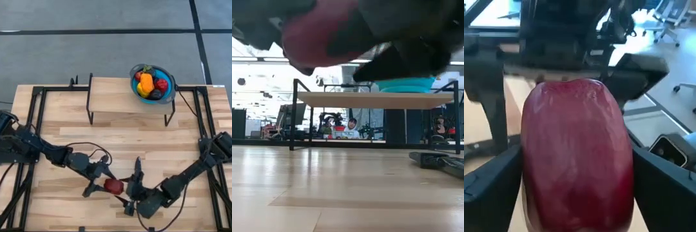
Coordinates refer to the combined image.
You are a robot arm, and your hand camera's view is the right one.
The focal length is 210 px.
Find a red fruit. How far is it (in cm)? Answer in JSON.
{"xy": [575, 155], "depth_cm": 8.2}
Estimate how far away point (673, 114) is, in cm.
195.8
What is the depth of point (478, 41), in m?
0.149
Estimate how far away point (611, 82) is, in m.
0.163
